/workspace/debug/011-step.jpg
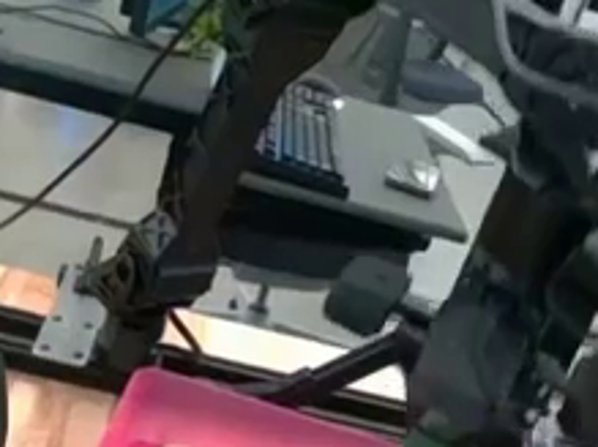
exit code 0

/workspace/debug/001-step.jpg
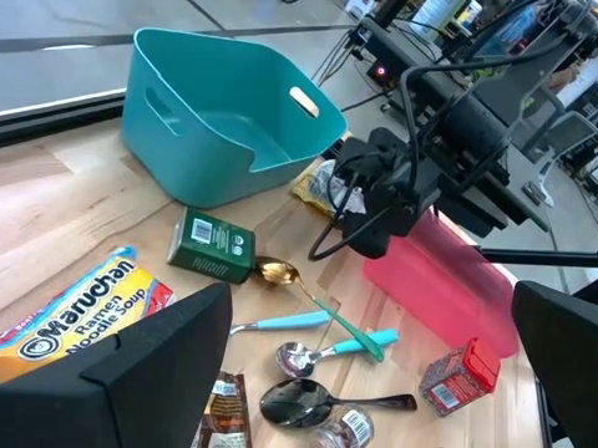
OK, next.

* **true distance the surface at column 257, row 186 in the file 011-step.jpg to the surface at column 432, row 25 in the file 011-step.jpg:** 72.1 cm.
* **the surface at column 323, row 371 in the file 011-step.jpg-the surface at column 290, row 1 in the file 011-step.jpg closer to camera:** The surface at column 290, row 1 in the file 011-step.jpg.
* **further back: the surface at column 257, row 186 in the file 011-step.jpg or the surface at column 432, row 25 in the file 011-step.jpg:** The surface at column 257, row 186 in the file 011-step.jpg.
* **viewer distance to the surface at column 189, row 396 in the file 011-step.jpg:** 72.5 cm.
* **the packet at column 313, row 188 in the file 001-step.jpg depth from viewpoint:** 62.1 cm.
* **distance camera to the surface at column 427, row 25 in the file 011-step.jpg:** 52.8 cm.
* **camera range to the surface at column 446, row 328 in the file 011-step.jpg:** 49.7 cm.
